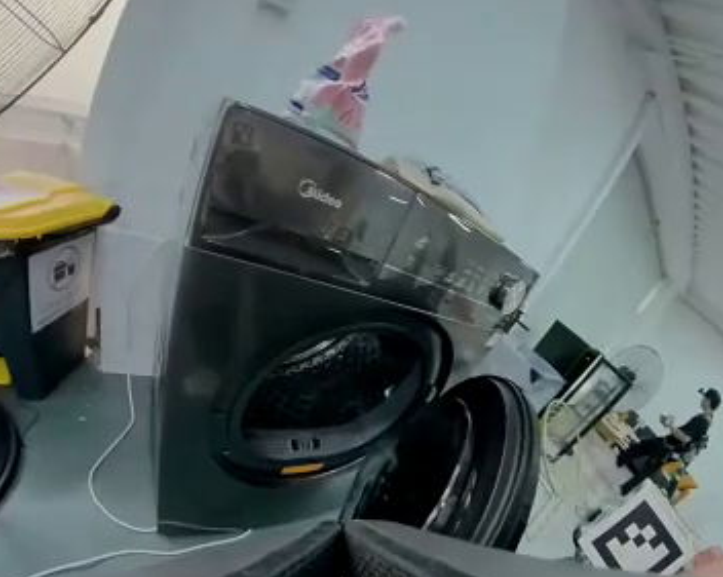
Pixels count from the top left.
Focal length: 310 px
How far off is the surface at (210, 251) from whoever took this picture?
A. 14.5 cm
B. 111.2 cm
C. 28.5 cm
D. 56.4 cm
C. 28.5 cm
How far off is the surface at (576, 251) from whoever took this picture?
A. 691.7 cm
B. 223.3 cm
C. 393.0 cm
D. 126.9 cm
B. 223.3 cm
How far off is the surface at (66, 434) from whoever took this picture?
A. 55.7 cm
B. 118.0 cm
C. 250.1 cm
A. 55.7 cm
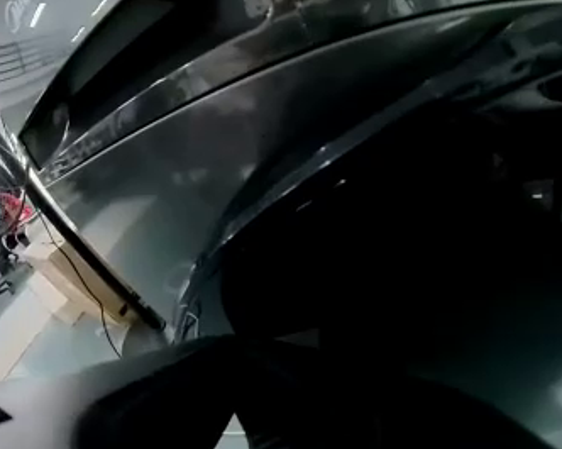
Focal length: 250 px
How far off is the surface at (161, 344) from whoever took this picture?
A. 157.9 cm
B. 82.8 cm
B. 82.8 cm
How far off is the surface at (58, 343) from whoever took this picture?
A. 201.3 cm
B. 101.0 cm
B. 101.0 cm
How far off is the surface at (16, 273) from whoever took this picture?
A. 44.2 cm
B. 92.2 cm
C. 21.2 cm
D. 192.1 cm
D. 192.1 cm
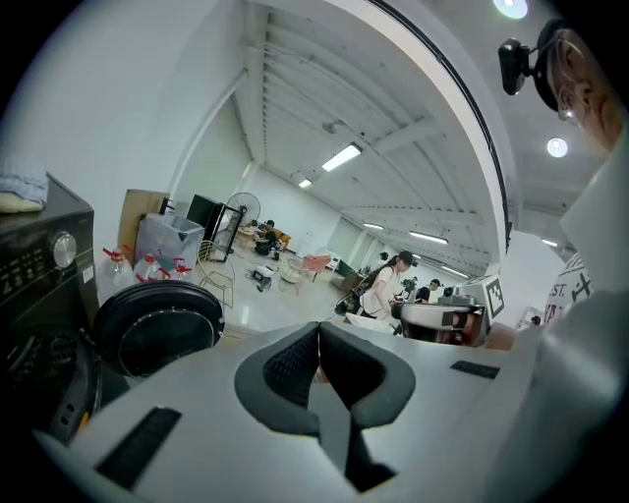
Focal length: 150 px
How far off is the surface at (280, 151) from whoever took this picture?
A. 1312.0 cm
B. 355.7 cm
C. 683.2 cm
D. 2519.5 cm
B. 355.7 cm
How far off is the surface at (316, 129) from whoever took this picture?
A. 780.9 cm
B. 108.3 cm
C. 209.2 cm
D. 404.2 cm
C. 209.2 cm
How far off is the surface at (428, 172) from whoever took this picture?
A. 174.0 cm
B. 409.8 cm
C. 267.0 cm
D. 628.7 cm
A. 174.0 cm
